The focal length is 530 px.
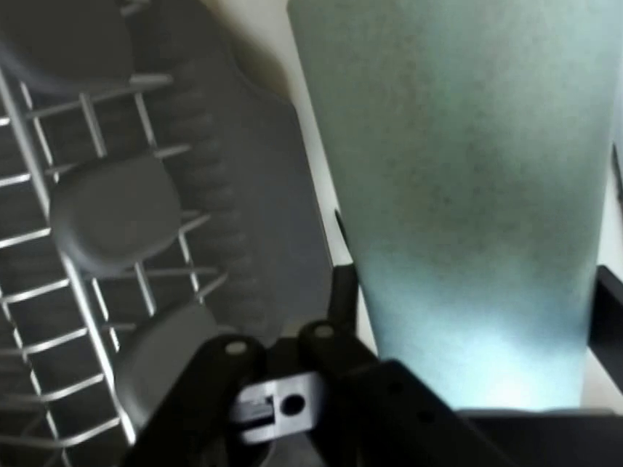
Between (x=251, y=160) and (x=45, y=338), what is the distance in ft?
0.66

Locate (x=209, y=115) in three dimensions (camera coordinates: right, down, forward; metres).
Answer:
(-0.050, -0.059, 0.272)

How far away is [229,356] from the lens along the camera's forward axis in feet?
0.37

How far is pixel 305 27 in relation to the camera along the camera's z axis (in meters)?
0.12

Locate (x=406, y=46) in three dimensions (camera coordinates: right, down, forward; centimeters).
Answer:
(1.9, -3.8, 10.6)

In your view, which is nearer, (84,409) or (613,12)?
(613,12)

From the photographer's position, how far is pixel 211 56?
264mm

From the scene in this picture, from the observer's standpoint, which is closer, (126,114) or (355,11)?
(355,11)

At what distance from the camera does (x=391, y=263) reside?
0.14 m

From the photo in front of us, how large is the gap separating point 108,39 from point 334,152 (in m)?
0.11

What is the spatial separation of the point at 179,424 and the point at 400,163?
0.07 m

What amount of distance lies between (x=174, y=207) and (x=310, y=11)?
11.9 centimetres

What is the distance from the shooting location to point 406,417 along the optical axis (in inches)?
3.35

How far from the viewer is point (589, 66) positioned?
4.17 inches

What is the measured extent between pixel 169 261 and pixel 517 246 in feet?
0.72

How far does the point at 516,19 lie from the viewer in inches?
3.89

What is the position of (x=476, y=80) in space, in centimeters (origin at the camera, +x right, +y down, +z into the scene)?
(3.4, -3.1, 10.6)

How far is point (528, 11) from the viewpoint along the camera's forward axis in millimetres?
98

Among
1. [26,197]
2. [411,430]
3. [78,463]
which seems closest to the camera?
[411,430]

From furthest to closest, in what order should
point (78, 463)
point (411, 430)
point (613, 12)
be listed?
1. point (78, 463)
2. point (613, 12)
3. point (411, 430)

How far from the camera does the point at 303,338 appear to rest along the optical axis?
120mm

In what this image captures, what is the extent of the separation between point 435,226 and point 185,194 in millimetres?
190
